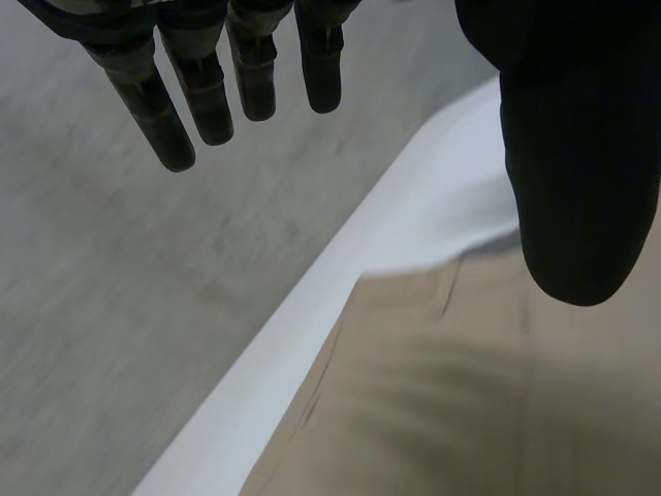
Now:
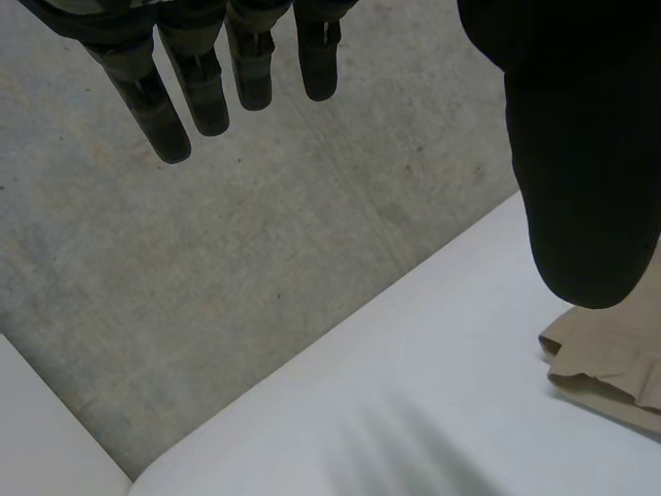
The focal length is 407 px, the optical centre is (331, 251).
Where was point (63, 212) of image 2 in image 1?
out of view
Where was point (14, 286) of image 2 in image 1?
out of view
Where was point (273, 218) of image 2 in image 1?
[73, 338]
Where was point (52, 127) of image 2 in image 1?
out of view
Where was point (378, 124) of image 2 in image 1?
[174, 208]
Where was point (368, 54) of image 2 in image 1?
[145, 141]
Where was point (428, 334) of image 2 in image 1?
[255, 426]
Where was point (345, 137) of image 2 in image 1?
[140, 230]
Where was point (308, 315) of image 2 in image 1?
[144, 431]
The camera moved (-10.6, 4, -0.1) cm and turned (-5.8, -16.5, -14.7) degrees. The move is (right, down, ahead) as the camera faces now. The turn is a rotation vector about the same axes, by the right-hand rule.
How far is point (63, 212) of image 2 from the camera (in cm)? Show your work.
Match in image 1: out of view, so can't triangulate
Estimated depth ≈ 60.0 cm
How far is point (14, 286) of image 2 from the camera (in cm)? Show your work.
Match in image 1: out of view, so can't triangulate
Estimated depth ≈ 59.4 cm
